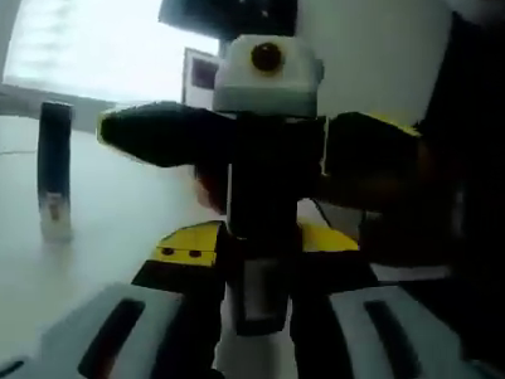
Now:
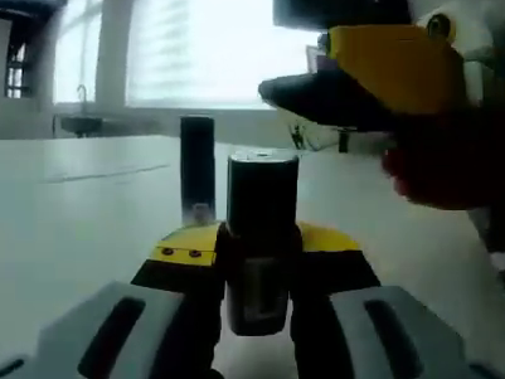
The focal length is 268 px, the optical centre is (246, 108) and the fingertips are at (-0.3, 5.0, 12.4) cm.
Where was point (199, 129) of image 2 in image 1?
[56, 117]
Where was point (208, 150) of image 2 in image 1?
[64, 140]
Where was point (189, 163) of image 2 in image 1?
[43, 151]
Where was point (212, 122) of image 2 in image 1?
[69, 112]
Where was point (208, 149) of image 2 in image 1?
[64, 139]
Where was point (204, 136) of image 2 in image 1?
[60, 126]
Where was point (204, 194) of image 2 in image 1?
[57, 184]
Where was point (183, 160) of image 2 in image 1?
[40, 147]
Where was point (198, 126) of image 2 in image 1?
[55, 114]
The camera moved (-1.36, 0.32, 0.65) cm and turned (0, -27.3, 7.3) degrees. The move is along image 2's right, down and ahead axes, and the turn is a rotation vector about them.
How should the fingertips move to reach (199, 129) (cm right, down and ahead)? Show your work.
Match in image 1: (56, 117)
Lens distortion: too large to triangulate
Estimated depth ~ 22.0 cm
Right of the camera = (x - centre x) * depth / focal length = (199 - 246) * 22.0 / 268 = -3.9 cm
Down from the camera = (y - centre y) * depth / focal length = (129 - 108) * 22.0 / 268 = 1.7 cm
From the fingertips = (right, down, depth) - fingertips = (-3.9, 1.7, 22.0) - (-0.3, 5.0, 12.4) = (-3.6, -3.3, 9.6) cm
Would the fingertips close on that exact spot? no
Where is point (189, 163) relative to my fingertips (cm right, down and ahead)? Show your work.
Match in image 1: (43, 151)
Lens distortion: too large to triangulate
Estimated depth ~ 21.8 cm
Right of the camera = (x - centre x) * depth / focal length = (189 - 246) * 21.8 / 268 = -4.6 cm
Down from the camera = (y - centre y) * depth / focal length = (163 - 108) * 21.8 / 268 = 4.5 cm
From the fingertips = (right, down, depth) - fingertips = (-4.6, 4.5, 21.8) - (-0.3, 5.0, 12.4) = (-4.3, -0.5, 9.4) cm
Would the fingertips close on that exact spot? no
